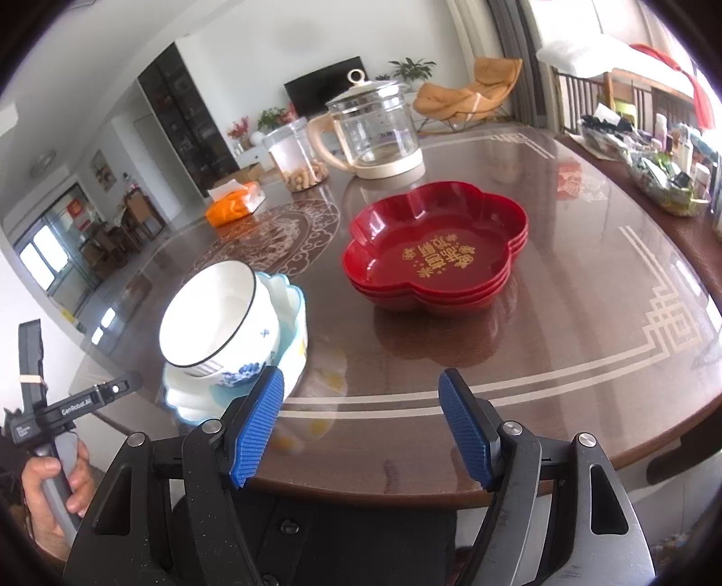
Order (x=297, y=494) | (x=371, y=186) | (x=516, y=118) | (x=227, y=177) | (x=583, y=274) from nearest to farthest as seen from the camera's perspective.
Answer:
1. (x=297, y=494)
2. (x=583, y=274)
3. (x=371, y=186)
4. (x=516, y=118)
5. (x=227, y=177)

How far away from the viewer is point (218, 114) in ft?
8.026

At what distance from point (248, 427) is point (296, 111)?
3249mm

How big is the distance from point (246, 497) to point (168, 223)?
15.806ft

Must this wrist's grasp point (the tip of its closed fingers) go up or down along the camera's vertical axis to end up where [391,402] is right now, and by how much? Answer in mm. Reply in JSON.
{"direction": "down", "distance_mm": 45}

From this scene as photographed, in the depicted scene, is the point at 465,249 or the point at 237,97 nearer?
the point at 465,249

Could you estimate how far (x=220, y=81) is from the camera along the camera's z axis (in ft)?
7.217

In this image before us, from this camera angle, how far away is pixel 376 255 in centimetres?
29.2

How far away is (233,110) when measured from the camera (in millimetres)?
2490

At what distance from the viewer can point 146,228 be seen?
3462 millimetres

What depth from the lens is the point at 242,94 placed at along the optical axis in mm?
2351

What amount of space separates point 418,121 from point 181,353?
9.421ft

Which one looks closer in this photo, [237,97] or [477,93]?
[477,93]

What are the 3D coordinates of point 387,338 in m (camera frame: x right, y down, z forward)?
(0.027, 0.036, 0.249)

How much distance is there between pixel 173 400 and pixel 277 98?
3.255 m

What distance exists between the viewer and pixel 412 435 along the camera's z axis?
0.181 m

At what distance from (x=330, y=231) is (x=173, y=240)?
71.1 centimetres

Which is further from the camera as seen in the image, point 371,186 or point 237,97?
point 237,97

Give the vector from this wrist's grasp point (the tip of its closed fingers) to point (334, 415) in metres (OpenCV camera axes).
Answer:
(-0.020, 0.059, 0.084)

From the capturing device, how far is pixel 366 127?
447 millimetres

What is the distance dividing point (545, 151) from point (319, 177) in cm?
49.9

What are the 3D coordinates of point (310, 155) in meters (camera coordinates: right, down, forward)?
(-0.105, -0.319, 0.559)

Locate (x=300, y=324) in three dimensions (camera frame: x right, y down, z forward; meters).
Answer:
(-0.047, 0.021, 0.227)

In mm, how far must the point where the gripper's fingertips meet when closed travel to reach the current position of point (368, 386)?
100

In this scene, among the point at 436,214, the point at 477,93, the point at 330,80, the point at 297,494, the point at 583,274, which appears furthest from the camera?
the point at 330,80

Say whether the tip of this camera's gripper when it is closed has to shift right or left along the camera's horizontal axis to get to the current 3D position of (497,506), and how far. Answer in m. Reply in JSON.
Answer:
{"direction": "right", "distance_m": 0.032}

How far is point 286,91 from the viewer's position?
2.316 meters
